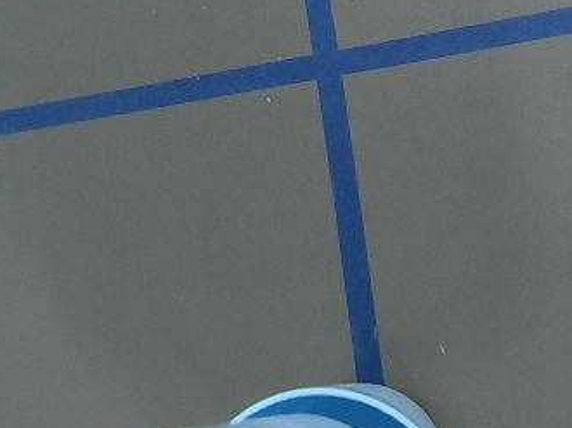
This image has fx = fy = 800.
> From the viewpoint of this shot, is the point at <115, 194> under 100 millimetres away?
No
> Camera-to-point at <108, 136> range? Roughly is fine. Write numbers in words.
Three hundred twenty-five millimetres
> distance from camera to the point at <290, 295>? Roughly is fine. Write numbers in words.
Three hundred four millimetres
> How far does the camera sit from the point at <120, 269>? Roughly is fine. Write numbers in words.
Three hundred twenty-one millimetres
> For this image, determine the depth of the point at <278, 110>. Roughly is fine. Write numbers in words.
Three hundred ten millimetres
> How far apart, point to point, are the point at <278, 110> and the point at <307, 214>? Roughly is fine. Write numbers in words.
Forty-two millimetres
